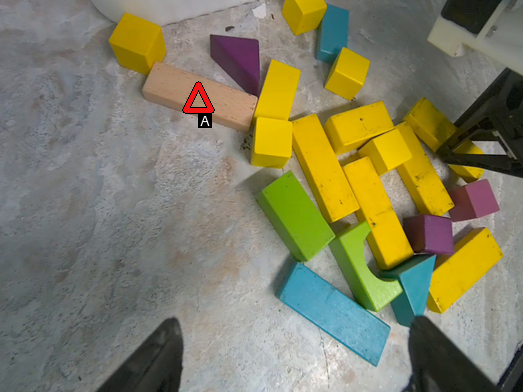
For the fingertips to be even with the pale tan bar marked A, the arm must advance 6.8 inches.
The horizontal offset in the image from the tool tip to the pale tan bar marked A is 3.2 inches left.
